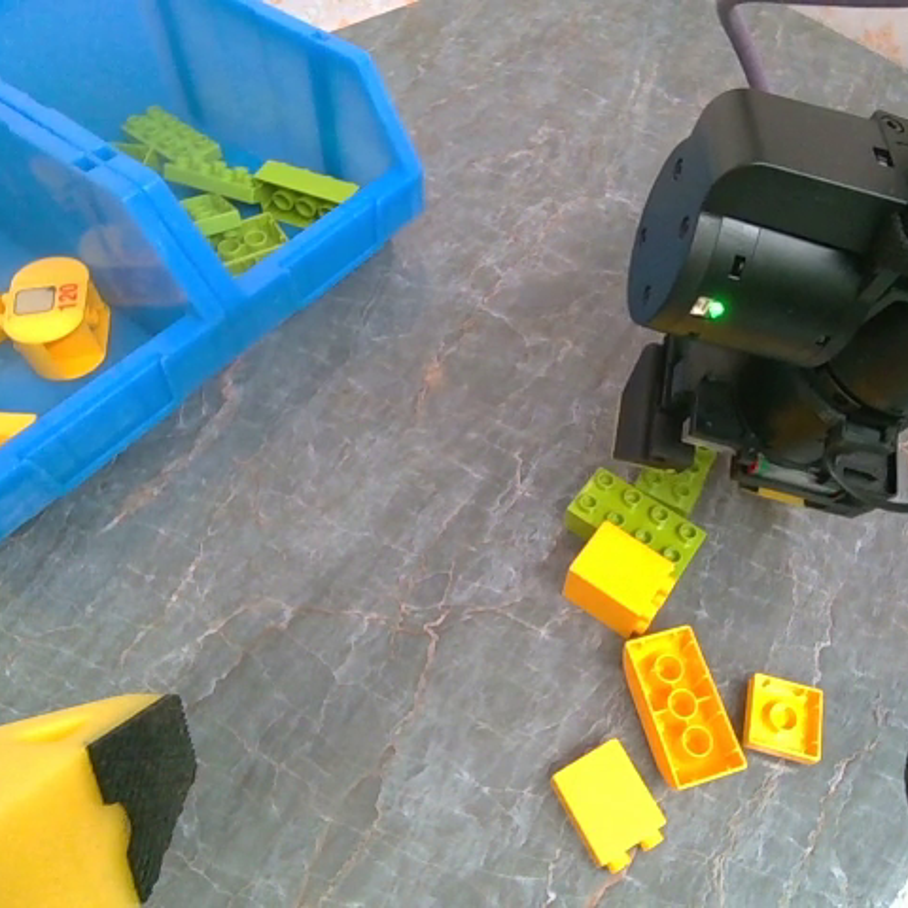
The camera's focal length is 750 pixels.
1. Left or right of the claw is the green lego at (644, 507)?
right
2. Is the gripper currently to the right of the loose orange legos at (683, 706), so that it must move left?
No
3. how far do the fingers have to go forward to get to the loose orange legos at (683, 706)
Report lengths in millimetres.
175
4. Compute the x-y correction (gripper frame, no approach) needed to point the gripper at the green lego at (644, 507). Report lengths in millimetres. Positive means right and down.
46, 114
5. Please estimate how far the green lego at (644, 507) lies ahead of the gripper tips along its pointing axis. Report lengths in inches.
10.1
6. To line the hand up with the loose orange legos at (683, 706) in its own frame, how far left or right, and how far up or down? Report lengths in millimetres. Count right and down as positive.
58, 167
